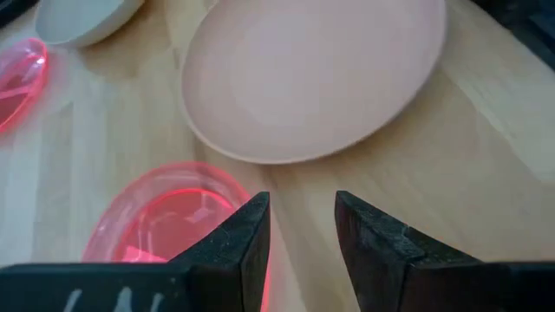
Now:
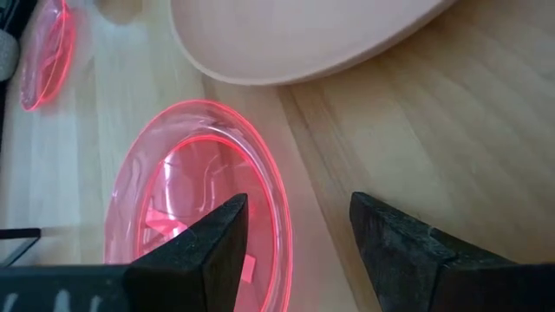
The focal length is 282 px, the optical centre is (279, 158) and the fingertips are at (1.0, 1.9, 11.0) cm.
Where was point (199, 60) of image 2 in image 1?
[203, 133]
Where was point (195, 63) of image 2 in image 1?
[199, 135]
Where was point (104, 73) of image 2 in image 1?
[85, 120]
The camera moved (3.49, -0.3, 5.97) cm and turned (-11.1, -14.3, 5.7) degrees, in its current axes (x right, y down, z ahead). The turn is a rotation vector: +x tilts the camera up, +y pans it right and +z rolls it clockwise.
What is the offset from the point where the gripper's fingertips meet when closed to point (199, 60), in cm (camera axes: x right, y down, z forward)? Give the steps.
Same point in image 1: (203, 133)
Lens distortion: small
Corrected for the turn = (203, 133) rotated by (11.1, 14.3, -5.7) degrees = (269, 82)
Disparity in x = 269 - 199 = 70 px
Pixels from centre = 269 - 279 = -10 px
Depth = (focal length * move right - pixels from centre * move ahead) / disparity = (282 * 3.49 - (-10) * 5.97) / 70 = (984.18 - (-59.7)) / 70 = 1043.88 / 70 = 14.9 cm
Right of the camera = (x - centre x) * depth / focal length = (199 - 279) * 14.9 / 282 = -4.2 cm
Down from the camera = (y - centre y) * depth / focal length = (60 - 158) * 14.9 / 282 = -5.2 cm
Offset = (right, down, depth) - fingertips = (-4.2, -5.2, 14.9) - (1.0, 1.9, 11.0) = (-5.2, -7.1, 3.9) cm
Is that point where the fingertips would close? no
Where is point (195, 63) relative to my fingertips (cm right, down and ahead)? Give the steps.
Same point in image 1: (199, 135)
Lens distortion: small
Corrected for the turn = (199, 135) rotated by (11.1, 14.3, -5.7) degrees = (266, 85)
Disparity in x = 266 - 195 = 71 px
Pixels from centre = 266 - 279 = -13 px
Depth = (focal length * move right - pixels from centre * move ahead) / disparity = (282 * 3.49 - (-13) * 5.97) / 71 = (984.18 - (-77.61)) / 71 = 1061.79 / 71 = 15.0 cm
Right of the camera = (x - centre x) * depth / focal length = (195 - 279) * 15.0 / 282 = -4.5 cm
Down from the camera = (y - centre y) * depth / focal length = (63 - 158) * 15.0 / 282 = -5.1 cm
Offset = (right, down, depth) - fingertips = (-4.5, -5.1, 15.0) - (1.0, 1.9, 11.0) = (-5.5, -7.0, 4.0) cm
Is that point where the fingertips would close? no
